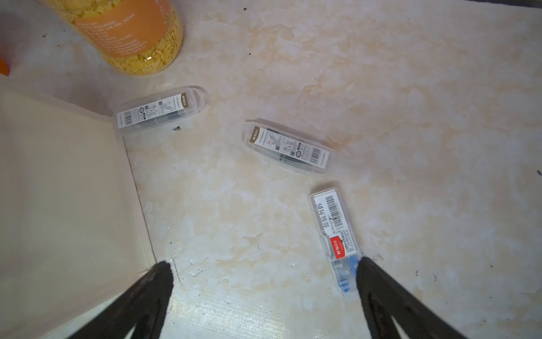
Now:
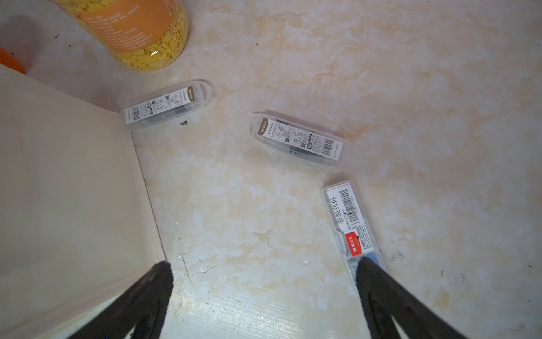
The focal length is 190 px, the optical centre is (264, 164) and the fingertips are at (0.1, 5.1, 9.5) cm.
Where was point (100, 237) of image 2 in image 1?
[92, 242]
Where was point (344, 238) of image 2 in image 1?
[329, 242]
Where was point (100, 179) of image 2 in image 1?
[93, 184]
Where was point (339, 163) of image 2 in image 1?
[325, 171]
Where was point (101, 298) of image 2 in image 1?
[92, 303]
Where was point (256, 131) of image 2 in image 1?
[248, 139]
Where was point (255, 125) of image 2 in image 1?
[247, 132]
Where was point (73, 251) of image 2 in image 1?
[66, 256]
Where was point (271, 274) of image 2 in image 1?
[260, 276]
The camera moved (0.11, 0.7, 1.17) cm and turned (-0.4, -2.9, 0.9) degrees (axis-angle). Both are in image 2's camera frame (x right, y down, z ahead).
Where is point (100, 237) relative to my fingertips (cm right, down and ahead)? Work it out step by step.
In image 1: (92, 242)
Lens distortion: small
Corrected for the turn = (92, 242) rotated by (0.4, 2.9, -0.9) degrees = (110, 240)
Shift in x = 110 - 100 = 10 px
Pixels from centre = 110 - 264 = -154 px
Depth = (focal length * move right - pixels from centre * move ahead) / shift = (190 * 0.11 - (-154) * 1.17) / 10 = (20.9 - (-180.18)) / 10 = 201.08 / 10 = 20.1 cm
Right of the camera ≈ -17.4 cm
Down from the camera ≈ 7.3 cm
Offset = (right, down, depth) - fingertips = (-17.4, 7.3, 20.1) - (0.1, 5.1, 9.5) = (-17.5, 2.2, 10.6) cm
If I closed now, would that point be between the fingertips? no
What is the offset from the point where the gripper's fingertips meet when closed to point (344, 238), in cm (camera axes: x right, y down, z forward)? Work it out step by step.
In image 1: (329, 242)
Lens distortion: small
Corrected for the turn = (329, 242) rotated by (0.4, 2.9, -0.9) degrees = (341, 241)
Shift in x = 341 - 344 = -3 px, too small to triangulate
Depth ≈ 23.2 cm
Right of the camera ≈ 9.7 cm
Down from the camera ≈ 8.5 cm
Offset = (right, down, depth) - fingertips = (9.7, 8.5, 23.2) - (0.1, 5.1, 9.5) = (9.6, 3.4, 13.7) cm
If I closed now, would that point be between the fingertips? no
